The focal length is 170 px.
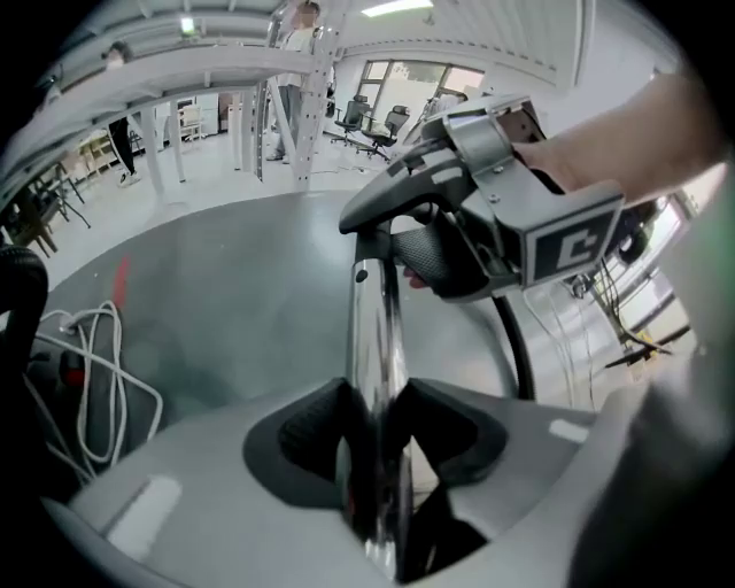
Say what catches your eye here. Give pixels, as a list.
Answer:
- chrome wand (374, 368)

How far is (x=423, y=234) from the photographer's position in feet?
0.518

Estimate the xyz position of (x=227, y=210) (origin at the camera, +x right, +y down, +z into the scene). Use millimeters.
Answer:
(-336, -196, 310)

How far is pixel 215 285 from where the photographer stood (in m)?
0.211

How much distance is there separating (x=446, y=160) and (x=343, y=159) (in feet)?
9.235

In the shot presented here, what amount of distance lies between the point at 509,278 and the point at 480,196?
5.7 cm

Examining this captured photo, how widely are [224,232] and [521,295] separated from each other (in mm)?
848

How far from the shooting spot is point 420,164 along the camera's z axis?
10.8 cm

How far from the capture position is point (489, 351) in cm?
30.2

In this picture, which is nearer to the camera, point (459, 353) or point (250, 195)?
point (459, 353)

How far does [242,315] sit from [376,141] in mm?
3645

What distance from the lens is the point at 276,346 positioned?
0.648 ft

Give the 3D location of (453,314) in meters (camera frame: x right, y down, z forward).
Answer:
(0.163, 0.039, 0.331)

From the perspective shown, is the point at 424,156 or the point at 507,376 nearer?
the point at 424,156

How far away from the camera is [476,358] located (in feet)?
0.925

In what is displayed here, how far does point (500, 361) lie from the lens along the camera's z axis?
295mm

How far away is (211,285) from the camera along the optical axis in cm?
20.9

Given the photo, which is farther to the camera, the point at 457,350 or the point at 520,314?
the point at 520,314
